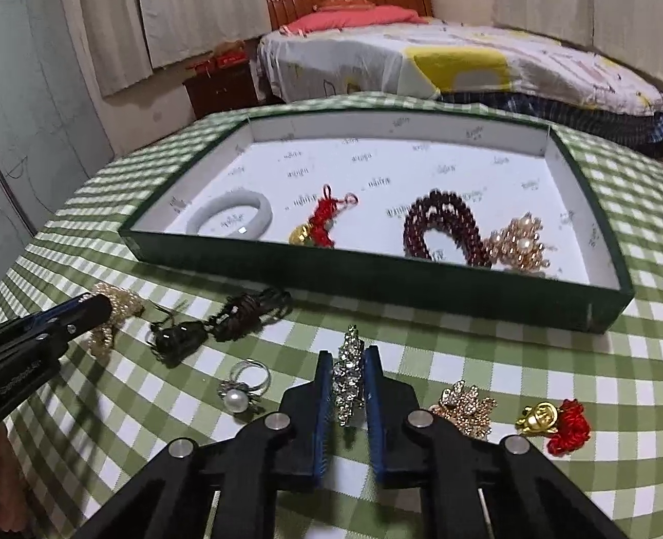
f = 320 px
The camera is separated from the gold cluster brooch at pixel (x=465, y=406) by 11.2 cm.
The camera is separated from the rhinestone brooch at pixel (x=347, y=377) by 12.1 cm.
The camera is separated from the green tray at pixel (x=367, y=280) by 15.1 cm.
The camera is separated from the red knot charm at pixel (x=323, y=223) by 20.0 cm.
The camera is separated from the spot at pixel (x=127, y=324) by 18.2 cm.
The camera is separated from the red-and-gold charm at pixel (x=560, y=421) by 9.4 cm.
